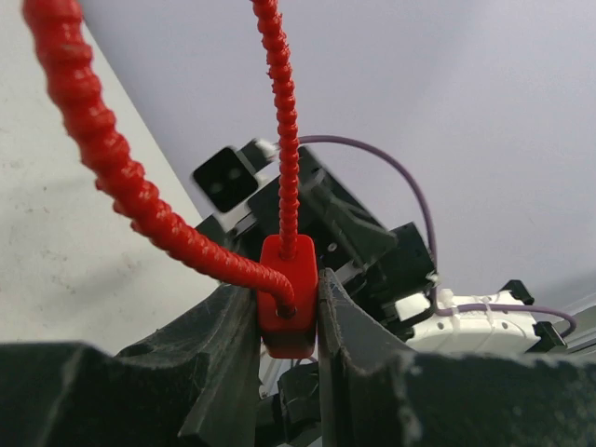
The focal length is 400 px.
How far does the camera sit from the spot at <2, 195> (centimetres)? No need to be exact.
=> 39 cm
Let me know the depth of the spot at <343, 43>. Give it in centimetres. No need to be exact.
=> 72 cm
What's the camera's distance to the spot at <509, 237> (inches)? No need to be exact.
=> 31 in
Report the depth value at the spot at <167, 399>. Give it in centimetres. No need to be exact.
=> 5 cm
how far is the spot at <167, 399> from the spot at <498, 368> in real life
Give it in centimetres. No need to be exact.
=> 4 cm
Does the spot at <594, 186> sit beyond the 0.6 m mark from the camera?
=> yes
